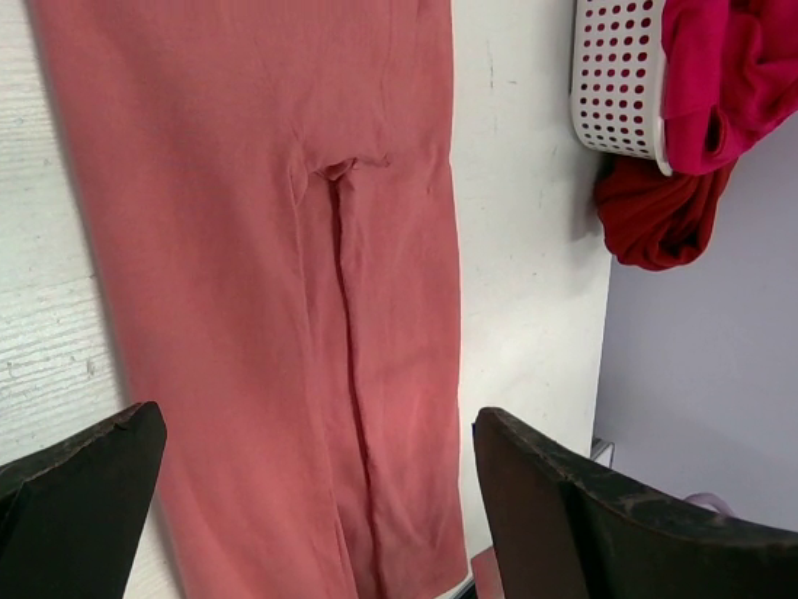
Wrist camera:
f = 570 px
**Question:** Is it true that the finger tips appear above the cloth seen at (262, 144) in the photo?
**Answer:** No.

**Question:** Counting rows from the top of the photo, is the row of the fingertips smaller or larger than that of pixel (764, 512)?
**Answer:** The row number is smaller for the fingertips.

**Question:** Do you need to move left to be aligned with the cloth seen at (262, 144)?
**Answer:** yes

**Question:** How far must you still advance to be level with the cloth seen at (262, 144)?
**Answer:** The gripper's remaining advance to be level with the cloth seen at (262, 144) is 0.182 metres.

